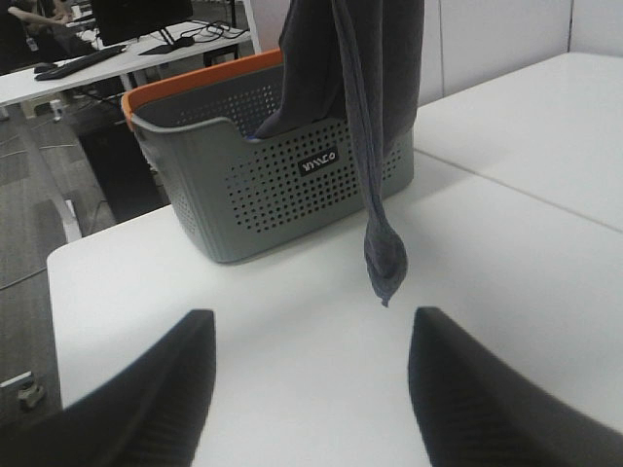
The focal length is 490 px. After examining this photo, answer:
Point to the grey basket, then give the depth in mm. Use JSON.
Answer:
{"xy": [274, 186], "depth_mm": 589}

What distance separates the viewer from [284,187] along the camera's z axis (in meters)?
0.596

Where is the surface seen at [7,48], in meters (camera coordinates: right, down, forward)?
(-1.537, -0.852, 2.482)

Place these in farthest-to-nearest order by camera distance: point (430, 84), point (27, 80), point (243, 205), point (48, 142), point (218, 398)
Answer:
point (48, 142) > point (27, 80) > point (430, 84) > point (243, 205) > point (218, 398)

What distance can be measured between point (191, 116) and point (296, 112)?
0.395 m

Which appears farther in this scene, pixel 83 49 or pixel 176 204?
pixel 83 49

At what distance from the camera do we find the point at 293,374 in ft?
1.481

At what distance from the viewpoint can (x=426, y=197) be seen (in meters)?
0.684

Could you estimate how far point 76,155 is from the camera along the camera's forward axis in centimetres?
293.2

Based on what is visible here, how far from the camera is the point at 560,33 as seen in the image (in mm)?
1129

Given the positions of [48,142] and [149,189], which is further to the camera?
[48,142]

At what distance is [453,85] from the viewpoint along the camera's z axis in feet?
3.591

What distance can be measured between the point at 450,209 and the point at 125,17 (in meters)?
1.959

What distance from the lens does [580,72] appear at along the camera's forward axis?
100.8 cm

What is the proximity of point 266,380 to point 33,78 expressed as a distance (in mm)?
2105

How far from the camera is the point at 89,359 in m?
0.517

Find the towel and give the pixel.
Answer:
(375, 146)

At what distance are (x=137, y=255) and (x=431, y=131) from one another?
54.1cm

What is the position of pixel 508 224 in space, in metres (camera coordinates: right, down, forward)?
(0.241, 0.009, 0.598)
